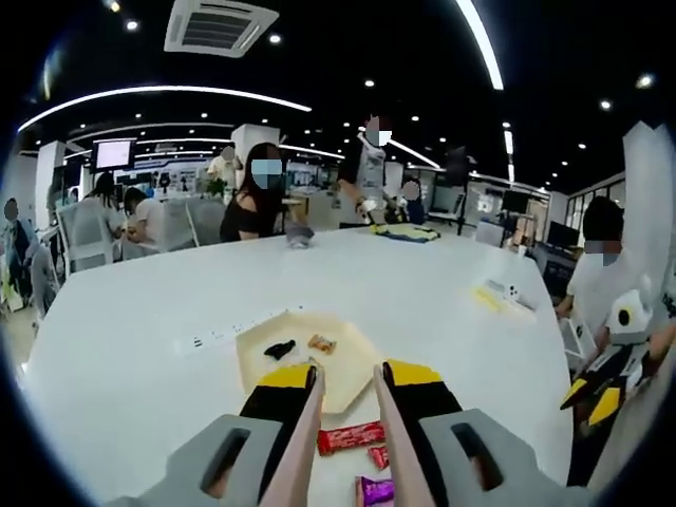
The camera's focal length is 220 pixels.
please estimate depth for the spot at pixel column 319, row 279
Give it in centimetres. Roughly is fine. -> approximately 62 cm
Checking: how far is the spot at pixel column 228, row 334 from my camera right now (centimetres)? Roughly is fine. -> approximately 34 cm
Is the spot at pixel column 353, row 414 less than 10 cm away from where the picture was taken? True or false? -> false
